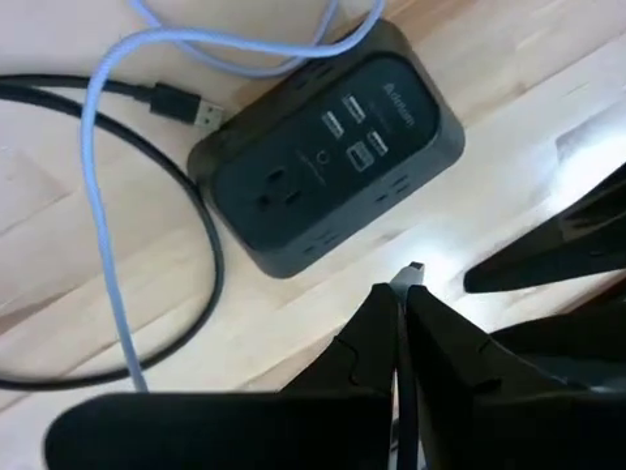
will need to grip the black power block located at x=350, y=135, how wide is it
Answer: 11.3 cm
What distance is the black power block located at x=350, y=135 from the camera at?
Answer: 18.9 cm
